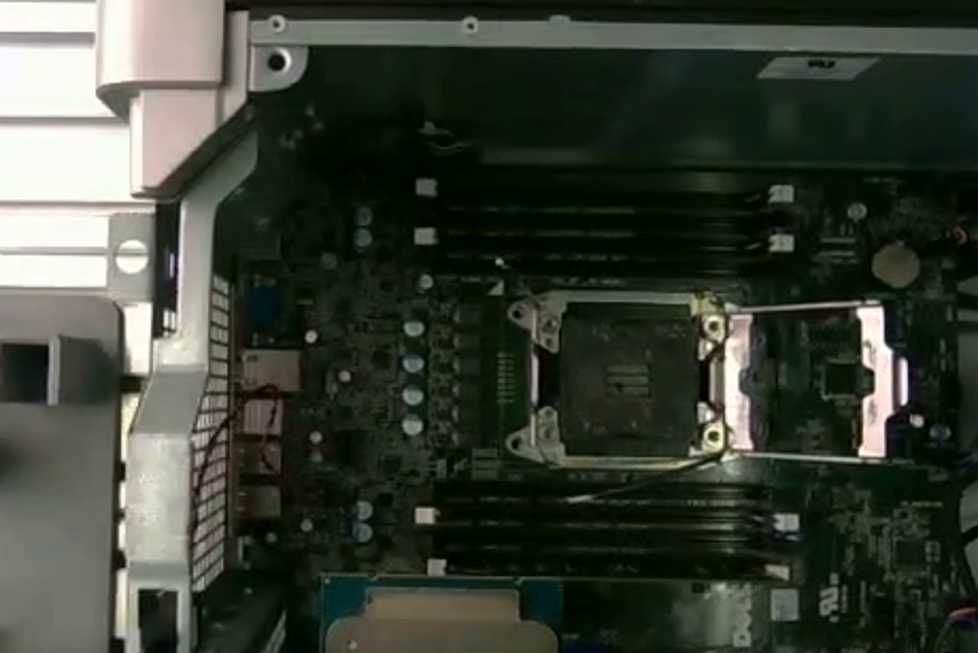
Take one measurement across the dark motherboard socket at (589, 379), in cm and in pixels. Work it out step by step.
True span ≈ 7.6 cm
Edges: (521, 379), (700, 379)
Span in the image = 700 - 521 = 179 px
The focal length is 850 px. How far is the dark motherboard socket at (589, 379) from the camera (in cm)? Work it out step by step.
Distance = focal length · true span / span in the image = 850 · 7.6 / 179 = 36.1 cm
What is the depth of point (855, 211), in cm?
36.0
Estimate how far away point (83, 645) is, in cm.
37.6
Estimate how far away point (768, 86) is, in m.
0.27
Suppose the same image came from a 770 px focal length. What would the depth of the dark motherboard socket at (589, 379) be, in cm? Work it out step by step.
Distance = focal length · true span / span in the image = 770 · 7.6 / 179 = 32.7 cm
